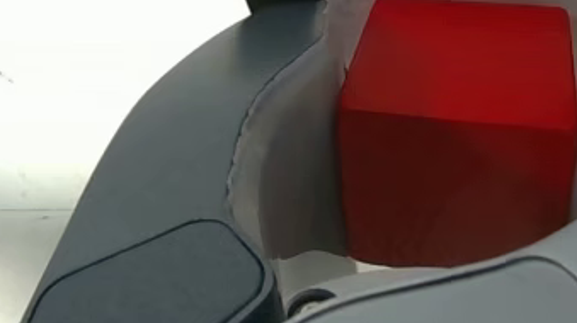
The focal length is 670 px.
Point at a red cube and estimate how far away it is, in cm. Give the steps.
Position in the image: (457, 101)
Edges: (337, 128), (575, 141)
Apparent size = √((575 − 337)² + (141 − 128)²) = 238 px
True size ≈ 3.8 cm
Distance from the camera = focal length × true size ÷ apparent size = 670 × 3.8 ÷ 238 = 10.7 cm
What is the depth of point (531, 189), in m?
0.110
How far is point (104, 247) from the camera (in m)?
0.074
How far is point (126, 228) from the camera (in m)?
0.076
